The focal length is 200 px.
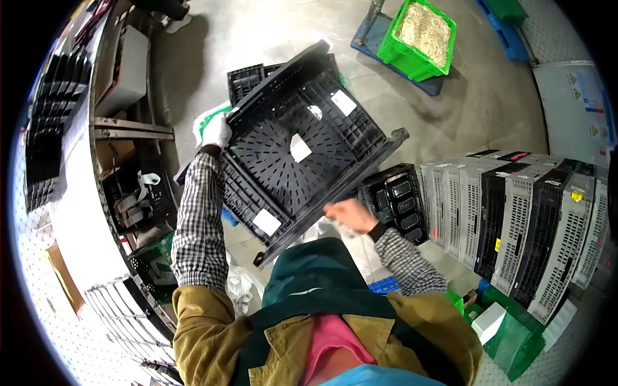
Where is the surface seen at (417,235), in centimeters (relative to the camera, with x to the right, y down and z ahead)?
(74.5, 30.3, 137.3)

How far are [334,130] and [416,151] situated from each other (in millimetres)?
1029

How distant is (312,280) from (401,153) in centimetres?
119.5

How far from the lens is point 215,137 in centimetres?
40.2

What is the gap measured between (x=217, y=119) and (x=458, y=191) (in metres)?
1.195

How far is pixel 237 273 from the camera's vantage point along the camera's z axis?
4.401ft

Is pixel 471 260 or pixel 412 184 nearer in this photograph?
pixel 471 260

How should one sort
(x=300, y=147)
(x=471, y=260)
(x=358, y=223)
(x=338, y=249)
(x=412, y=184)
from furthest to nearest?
(x=412, y=184)
(x=471, y=260)
(x=338, y=249)
(x=300, y=147)
(x=358, y=223)

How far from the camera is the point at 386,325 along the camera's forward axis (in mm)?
198

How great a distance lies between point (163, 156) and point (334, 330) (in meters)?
1.347

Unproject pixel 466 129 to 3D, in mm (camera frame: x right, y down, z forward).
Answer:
(1328, -601, 1367)

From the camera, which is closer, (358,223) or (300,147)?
(358,223)

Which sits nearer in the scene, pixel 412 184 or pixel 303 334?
pixel 303 334

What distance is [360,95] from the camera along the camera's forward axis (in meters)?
1.186

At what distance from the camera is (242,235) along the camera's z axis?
1.316 meters

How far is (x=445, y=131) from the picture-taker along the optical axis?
4.429 ft

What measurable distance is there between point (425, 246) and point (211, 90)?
2.149 meters

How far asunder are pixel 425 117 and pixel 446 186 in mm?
643

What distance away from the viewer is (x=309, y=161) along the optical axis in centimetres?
65.2

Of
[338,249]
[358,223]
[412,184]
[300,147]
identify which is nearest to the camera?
[358,223]

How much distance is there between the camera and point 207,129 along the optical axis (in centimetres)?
40.7

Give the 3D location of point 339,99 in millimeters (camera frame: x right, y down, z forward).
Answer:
(67, -319, 604)

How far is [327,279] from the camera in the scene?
0.548m
